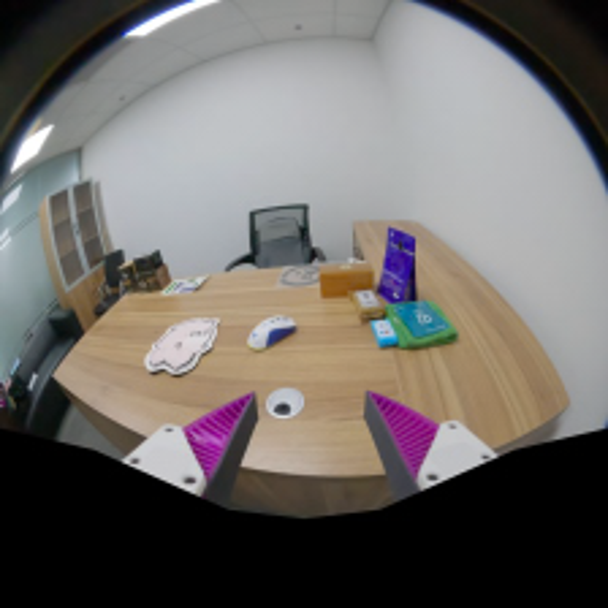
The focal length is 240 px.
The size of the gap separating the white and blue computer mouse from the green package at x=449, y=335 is 22.5 centimetres.
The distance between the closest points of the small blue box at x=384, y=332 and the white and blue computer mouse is 19.1 centimetres.
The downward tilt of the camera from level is 30 deg.
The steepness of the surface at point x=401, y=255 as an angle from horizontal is 70 deg.
